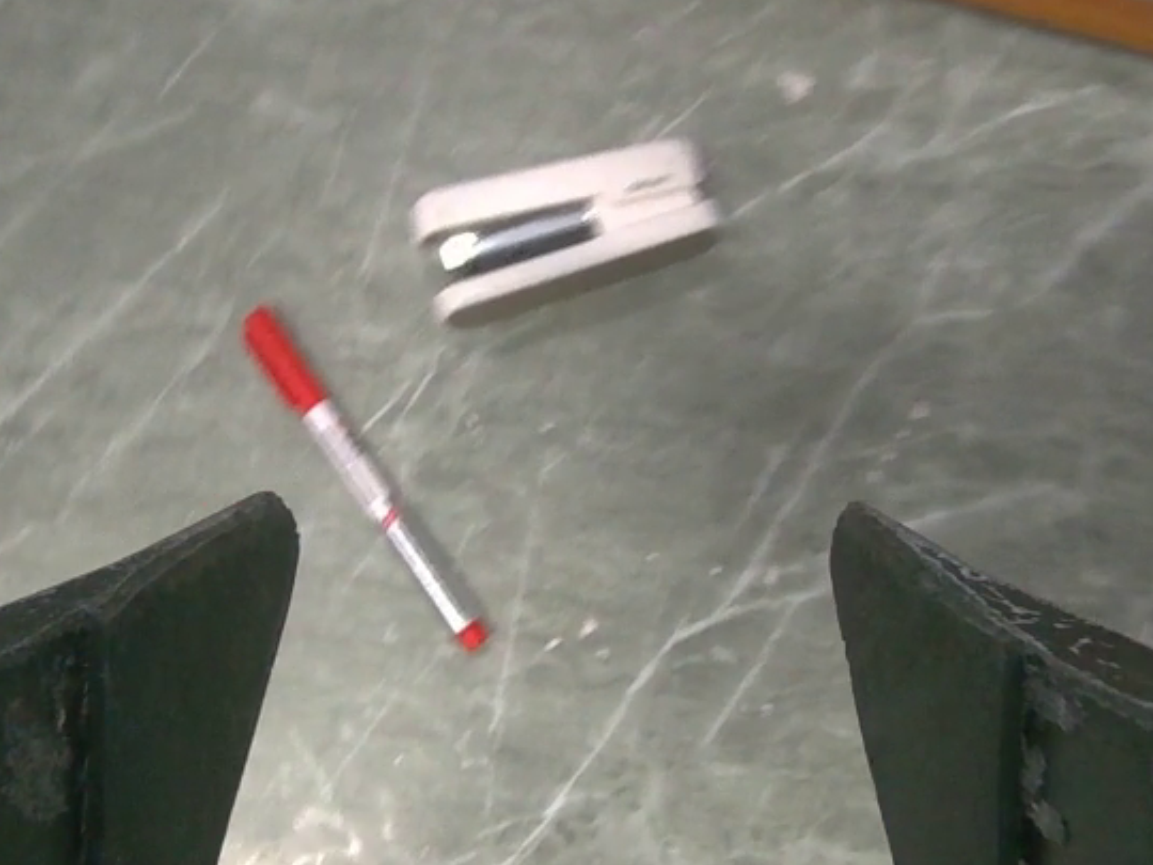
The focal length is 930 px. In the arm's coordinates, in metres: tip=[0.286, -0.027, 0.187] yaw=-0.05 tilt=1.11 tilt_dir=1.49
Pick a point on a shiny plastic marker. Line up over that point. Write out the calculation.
Shiny plastic marker: at (276, 351)
Going straight down, the gripper lands at: (549, 569)
Gap right in the image ≈ -0.099 m
Gap up in the image ≈ 0.074 m
Image right, in the arm's axes = (cos(yaw), sin(yaw)) = (cos(-0.05), sin(-0.05)) = (0.999, -0.050)
Image up, in the arm's axes = (-sin(yaw), cos(yaw)) = (0.050, 0.999)
Move = gap right × image right + gap up × image up = -0.099 × (0.999, -0.050) + 0.074 × (0.050, 0.999) = (-0.095, 0.079) m
Goal = tip + move = (0.286, -0.027) + (-0.095, 0.079) = (0.191, 0.052) m
Length of the move = √((-0.095)² + 0.079²) = 0.124 m
Already lined up (within 0.02 m)? 0.124 ≥ 0.02, so no
